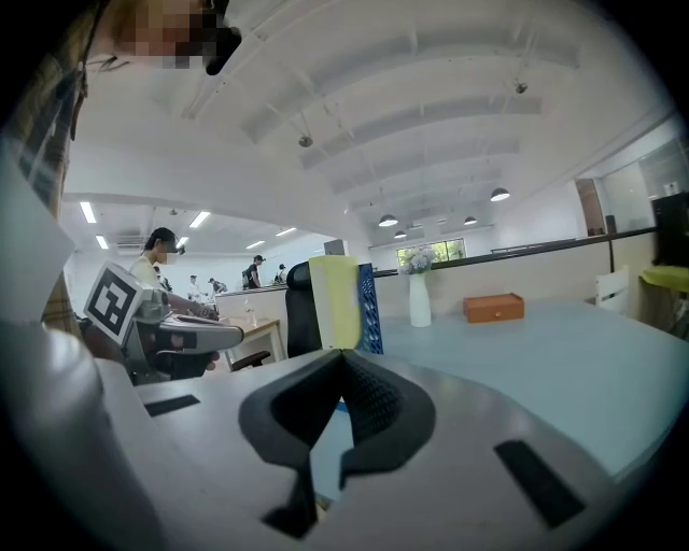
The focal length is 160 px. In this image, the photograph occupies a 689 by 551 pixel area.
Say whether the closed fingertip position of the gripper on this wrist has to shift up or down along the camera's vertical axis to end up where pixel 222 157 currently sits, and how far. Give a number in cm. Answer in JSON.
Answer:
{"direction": "up", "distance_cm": 188.7}

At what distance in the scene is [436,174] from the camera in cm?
366.5

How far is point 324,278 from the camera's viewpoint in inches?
11.25

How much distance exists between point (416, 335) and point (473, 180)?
17.730ft

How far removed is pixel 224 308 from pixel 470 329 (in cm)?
224.2

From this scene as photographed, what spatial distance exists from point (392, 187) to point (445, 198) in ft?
6.272

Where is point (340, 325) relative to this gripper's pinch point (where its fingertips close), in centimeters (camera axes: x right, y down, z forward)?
(-0.1, 4.9, 20.1)

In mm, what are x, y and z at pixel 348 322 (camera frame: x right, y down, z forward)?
(8, 109, 351)

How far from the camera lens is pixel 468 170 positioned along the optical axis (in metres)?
3.296

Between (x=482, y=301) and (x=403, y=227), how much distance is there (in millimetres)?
5964

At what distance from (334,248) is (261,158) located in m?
3.884

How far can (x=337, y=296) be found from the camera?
1.029 feet

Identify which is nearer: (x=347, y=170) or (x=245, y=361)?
(x=245, y=361)

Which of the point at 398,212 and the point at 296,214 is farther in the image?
the point at 398,212

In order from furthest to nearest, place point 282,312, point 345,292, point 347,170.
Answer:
point 347,170 > point 282,312 > point 345,292

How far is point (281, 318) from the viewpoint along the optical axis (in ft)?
3.955

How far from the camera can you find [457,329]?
1.802 ft

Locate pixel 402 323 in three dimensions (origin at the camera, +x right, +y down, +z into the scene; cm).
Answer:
(27.7, 24.4, 74.3)

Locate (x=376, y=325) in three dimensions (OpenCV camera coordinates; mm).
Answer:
(96, 160, 477)

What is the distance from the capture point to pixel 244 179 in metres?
2.299

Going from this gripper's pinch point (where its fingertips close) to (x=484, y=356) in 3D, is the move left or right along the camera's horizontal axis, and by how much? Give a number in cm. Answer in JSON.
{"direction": "right", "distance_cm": 40.5}

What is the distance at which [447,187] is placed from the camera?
4.006 m

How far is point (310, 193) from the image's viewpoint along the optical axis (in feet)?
12.568

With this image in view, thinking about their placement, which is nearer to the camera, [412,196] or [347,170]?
[347,170]

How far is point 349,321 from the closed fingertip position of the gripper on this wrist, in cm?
25.6

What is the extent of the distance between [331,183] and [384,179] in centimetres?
148.1

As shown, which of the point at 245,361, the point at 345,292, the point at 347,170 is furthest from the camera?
the point at 347,170
